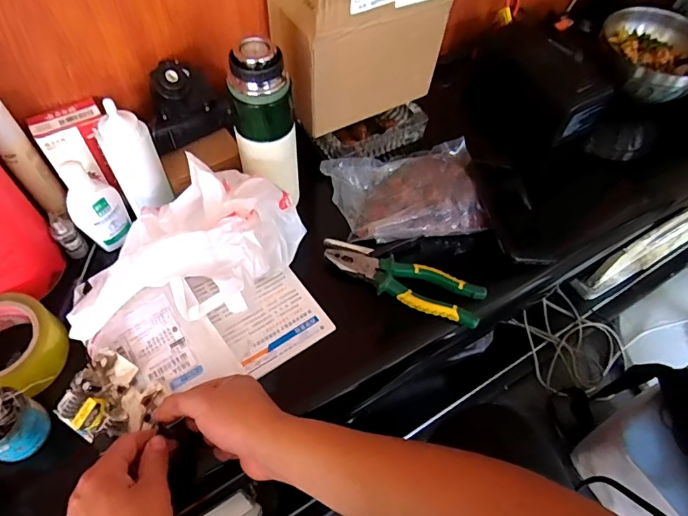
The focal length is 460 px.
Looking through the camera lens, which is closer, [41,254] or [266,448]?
[266,448]

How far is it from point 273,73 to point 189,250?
7.40 inches

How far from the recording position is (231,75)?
0.462 metres

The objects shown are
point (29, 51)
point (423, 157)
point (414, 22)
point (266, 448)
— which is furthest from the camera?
point (423, 157)

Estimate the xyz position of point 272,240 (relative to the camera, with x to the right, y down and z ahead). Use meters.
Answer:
(-0.080, -0.017, 0.518)

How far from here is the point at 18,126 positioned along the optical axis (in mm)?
492

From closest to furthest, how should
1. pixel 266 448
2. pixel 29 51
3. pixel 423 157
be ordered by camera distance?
pixel 266 448 → pixel 29 51 → pixel 423 157

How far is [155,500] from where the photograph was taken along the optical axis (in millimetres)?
326

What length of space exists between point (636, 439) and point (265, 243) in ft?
1.863

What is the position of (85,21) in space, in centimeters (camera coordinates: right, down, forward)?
(-26.0, -23.4, 48.9)

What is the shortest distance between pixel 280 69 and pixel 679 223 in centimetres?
86.2

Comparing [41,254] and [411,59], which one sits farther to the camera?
[411,59]

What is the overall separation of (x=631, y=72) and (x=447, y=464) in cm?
67.3

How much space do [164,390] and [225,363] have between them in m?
0.064

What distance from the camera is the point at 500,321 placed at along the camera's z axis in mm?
888

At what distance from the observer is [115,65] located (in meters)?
0.532

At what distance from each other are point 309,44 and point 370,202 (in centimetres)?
18.9

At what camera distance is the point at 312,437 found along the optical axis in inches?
13.21

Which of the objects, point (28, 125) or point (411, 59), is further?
point (411, 59)

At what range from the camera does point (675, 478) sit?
1.927 feet

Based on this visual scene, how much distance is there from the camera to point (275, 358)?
494 mm

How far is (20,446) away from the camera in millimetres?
410

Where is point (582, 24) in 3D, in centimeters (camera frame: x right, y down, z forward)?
(45.9, -44.4, 93.2)
